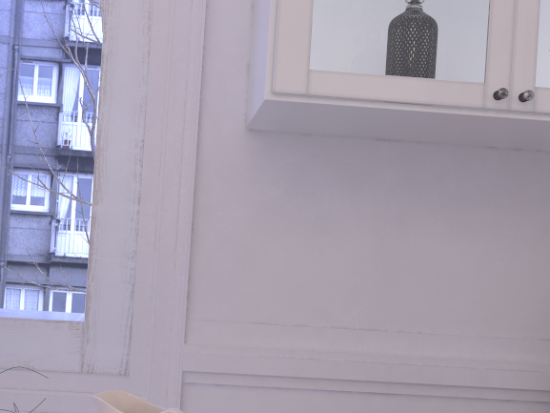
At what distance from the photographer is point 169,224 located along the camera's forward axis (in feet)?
5.78

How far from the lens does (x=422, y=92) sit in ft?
4.70

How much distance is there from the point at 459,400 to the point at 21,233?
3.69 metres

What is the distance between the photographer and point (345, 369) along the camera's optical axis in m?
1.78

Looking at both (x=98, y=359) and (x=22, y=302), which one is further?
(x=22, y=302)

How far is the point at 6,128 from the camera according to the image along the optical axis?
4.99 meters

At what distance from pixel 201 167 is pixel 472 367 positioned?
0.72 metres

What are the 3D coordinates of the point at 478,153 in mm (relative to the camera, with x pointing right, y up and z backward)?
(438, 114, -1853)

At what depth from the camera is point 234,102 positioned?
5.89ft

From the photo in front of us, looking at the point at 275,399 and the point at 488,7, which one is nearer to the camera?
the point at 488,7

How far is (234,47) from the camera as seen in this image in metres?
1.80

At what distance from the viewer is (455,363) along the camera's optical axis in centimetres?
181

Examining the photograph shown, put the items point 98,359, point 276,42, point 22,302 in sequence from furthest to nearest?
point 22,302
point 98,359
point 276,42

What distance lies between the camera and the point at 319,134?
5.95 ft

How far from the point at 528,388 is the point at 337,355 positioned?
0.42 m

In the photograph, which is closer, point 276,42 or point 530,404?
point 276,42

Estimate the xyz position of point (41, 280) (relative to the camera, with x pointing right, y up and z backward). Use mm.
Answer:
(-1398, -445, -4980)

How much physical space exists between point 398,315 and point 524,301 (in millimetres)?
277

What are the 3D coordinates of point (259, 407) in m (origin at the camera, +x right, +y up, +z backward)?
(-0.03, -0.43, -1.78)

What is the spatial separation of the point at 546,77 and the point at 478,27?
14 cm

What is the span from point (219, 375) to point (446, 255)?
1.80ft

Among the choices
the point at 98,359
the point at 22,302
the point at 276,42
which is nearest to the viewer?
the point at 276,42

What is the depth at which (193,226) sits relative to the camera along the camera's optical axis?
5.82 ft
